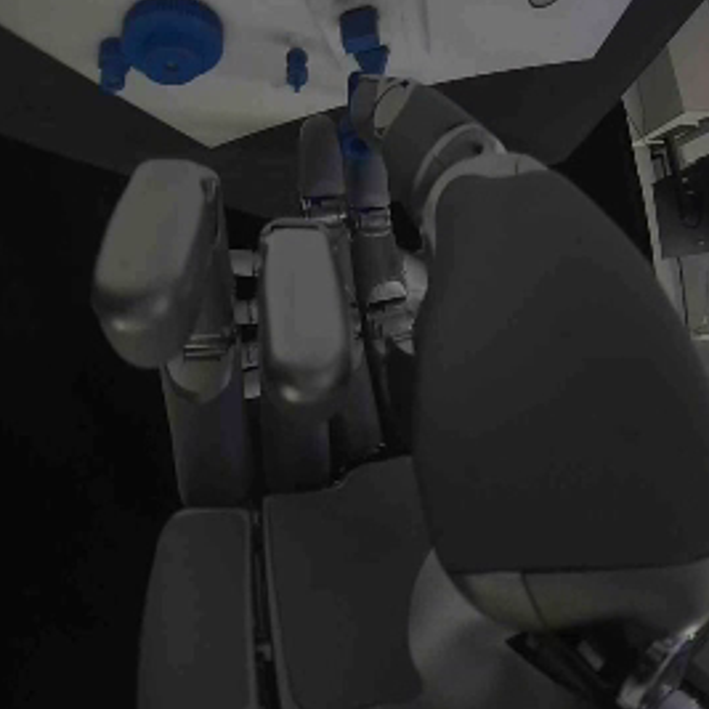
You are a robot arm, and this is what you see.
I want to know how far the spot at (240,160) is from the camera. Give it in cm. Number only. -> 36.0
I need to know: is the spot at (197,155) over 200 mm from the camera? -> yes
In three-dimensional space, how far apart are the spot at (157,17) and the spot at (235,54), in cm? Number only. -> 6.4
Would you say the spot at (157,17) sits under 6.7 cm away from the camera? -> no
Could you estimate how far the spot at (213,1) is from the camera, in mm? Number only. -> 146
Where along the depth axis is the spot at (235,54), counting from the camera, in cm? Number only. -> 19.2
